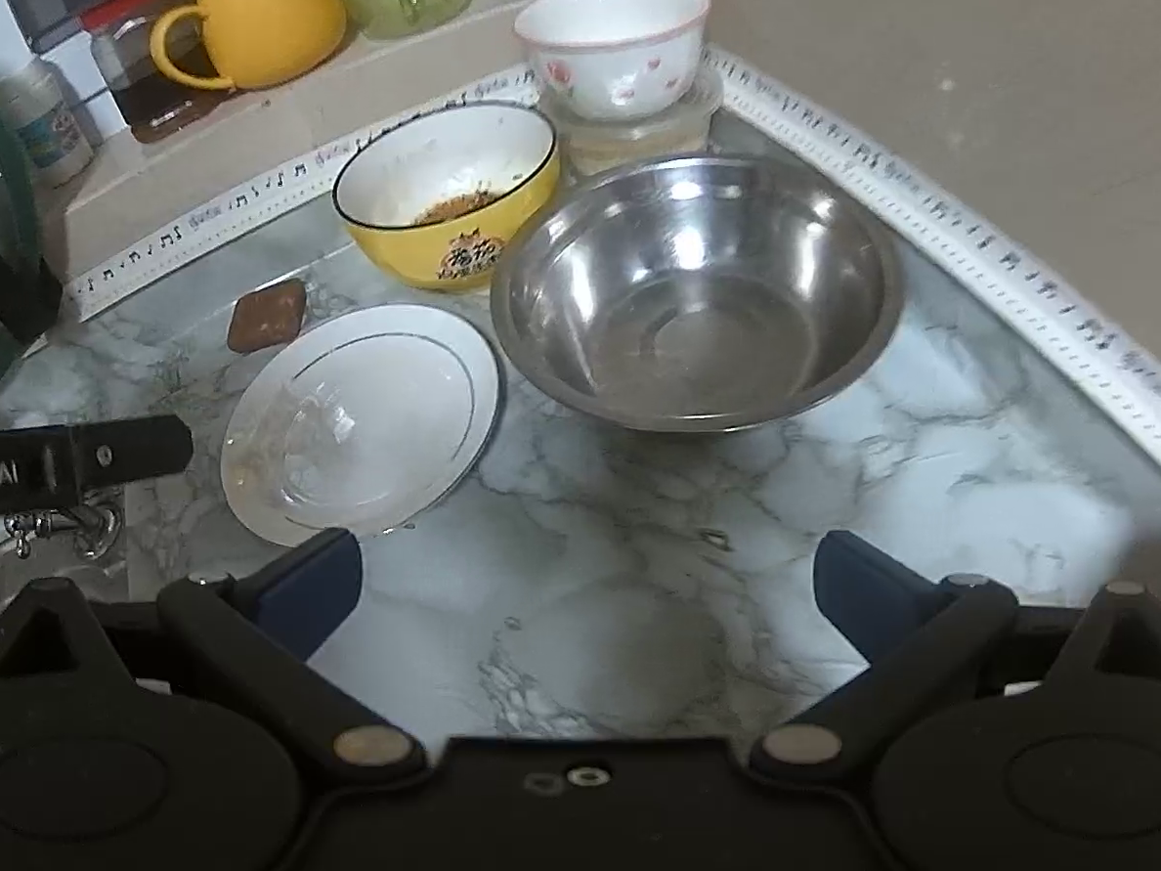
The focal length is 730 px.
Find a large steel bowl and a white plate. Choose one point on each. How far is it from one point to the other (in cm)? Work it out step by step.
Large steel bowl: pixel (695, 288), depth: about 38.5 cm
White plate: pixel (363, 425), depth: about 36.0 cm
Gap across the image: about 18.7 cm
Depth gap = 38.5 - 36.0 = 2.5 cm
Straight-line distance = sqrt(gap across the image^2 + depth gap^2) = sqrt(18.7^2 + 2.5^2) = 18.9 cm
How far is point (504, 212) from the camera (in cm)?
35.5
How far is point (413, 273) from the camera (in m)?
0.373
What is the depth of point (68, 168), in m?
0.390
